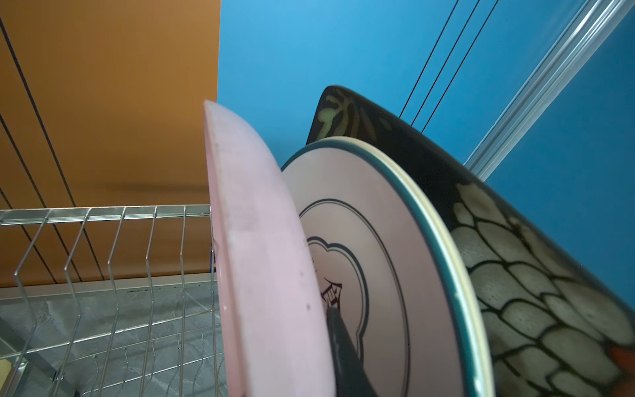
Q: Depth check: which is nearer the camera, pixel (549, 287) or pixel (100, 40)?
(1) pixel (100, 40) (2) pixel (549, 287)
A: (2)
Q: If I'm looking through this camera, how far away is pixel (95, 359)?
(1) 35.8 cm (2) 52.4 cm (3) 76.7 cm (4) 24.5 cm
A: (1)
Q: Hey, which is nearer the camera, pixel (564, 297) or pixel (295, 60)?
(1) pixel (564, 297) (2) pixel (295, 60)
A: (1)
